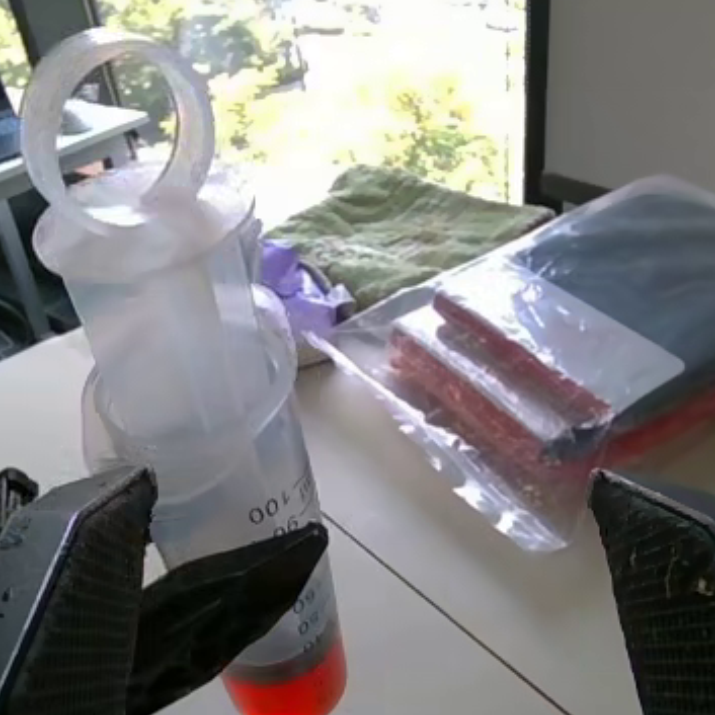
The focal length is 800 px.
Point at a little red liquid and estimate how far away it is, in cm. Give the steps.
Position in the image: (290, 703)
Opposite edges: (239, 712), (345, 666)
Span in the image = √((345 − 239)² + (712 − 666)²) = 116 px
Physical span ≈ 3.0 cm
Distance from the camera = focal length × physical span ÷ span in the image = 800 × 3.0 ÷ 116 = 20.7 cm
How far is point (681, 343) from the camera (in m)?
0.423
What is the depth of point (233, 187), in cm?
13.2
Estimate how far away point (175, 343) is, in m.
0.130
